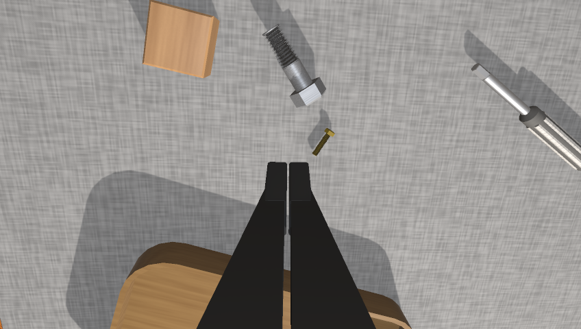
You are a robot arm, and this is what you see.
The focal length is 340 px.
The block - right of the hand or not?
no
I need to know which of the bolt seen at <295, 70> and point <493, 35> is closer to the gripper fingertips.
Looks like the bolt seen at <295, 70>.
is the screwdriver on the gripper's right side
yes
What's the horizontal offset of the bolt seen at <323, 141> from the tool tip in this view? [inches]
Best guess: 1 inch right.
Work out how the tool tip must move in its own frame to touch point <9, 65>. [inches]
6 inches left, 1 inch up and 3 inches forward, relative to the hand.
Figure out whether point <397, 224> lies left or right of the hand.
It's right for point <397, 224>.
